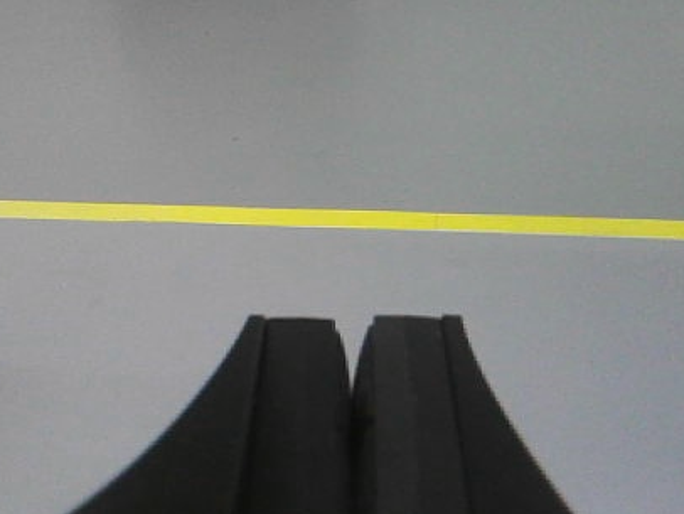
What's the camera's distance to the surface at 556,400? Approximately 1.203 meters
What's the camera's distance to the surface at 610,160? Approximately 1.621 meters
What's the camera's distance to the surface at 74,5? Approximately 2.366 meters
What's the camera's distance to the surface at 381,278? Approximately 1.413 meters
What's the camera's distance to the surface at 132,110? Approximately 1.893 meters
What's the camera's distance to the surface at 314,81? Approximately 1.936 meters
